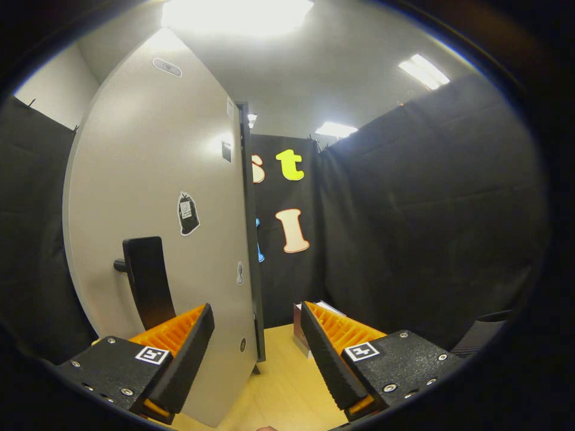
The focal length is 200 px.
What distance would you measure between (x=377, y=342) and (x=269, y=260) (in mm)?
1378

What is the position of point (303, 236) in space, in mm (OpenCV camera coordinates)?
(136, 195, 1576)

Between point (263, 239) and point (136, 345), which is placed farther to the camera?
point (263, 239)

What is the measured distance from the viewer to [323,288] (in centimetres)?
144.4

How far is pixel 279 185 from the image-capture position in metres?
1.73

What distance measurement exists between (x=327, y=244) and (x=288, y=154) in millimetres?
1115

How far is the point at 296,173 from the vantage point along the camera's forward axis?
1.87 meters

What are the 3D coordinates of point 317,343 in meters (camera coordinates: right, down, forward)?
(0.022, 0.090, 0.096)

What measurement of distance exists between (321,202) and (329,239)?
0.40m

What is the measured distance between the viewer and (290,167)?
187.6 cm

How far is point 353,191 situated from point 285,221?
2.018 feet

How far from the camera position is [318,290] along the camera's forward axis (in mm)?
1428

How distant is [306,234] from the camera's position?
1589 millimetres

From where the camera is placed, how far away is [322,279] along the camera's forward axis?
147.4cm

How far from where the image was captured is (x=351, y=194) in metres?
1.50

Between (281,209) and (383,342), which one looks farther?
(281,209)

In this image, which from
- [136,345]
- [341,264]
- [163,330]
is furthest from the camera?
[341,264]
